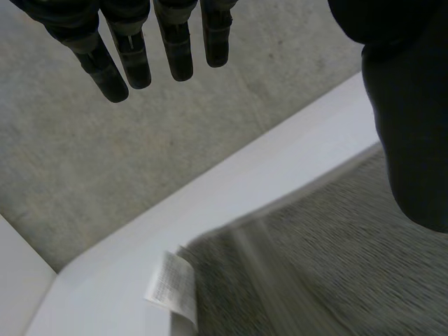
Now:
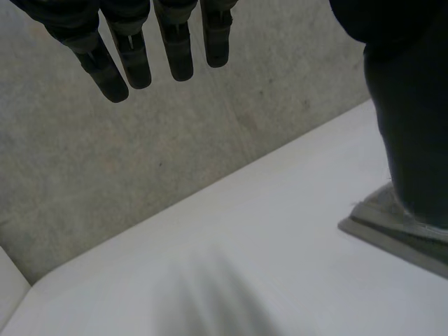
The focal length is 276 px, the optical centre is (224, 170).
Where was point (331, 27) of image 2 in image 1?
out of view
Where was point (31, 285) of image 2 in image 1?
[56, 273]
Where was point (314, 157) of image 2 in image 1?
[335, 119]
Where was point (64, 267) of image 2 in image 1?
[87, 254]
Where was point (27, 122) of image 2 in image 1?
[31, 111]
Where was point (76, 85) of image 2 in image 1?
[75, 67]
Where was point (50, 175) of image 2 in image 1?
[61, 163]
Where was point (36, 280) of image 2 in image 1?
[61, 268]
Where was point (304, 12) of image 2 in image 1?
out of view
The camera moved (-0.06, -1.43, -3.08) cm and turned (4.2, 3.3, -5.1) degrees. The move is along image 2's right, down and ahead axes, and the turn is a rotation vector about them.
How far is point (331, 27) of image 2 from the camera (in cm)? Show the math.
Match in image 1: out of view, so can't triangulate
Depth by eye ≈ 74.8 cm
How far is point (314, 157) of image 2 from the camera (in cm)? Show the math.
Match in image 1: (335, 119)
Lens distortion: small
Without the rotation = (335, 119) rotated by (-4.2, -3.3, 5.1) degrees = (319, 150)
Disparity in y = 150 − 157 = -7 px, too small to triangulate
Depth by eye ≈ 55.4 cm
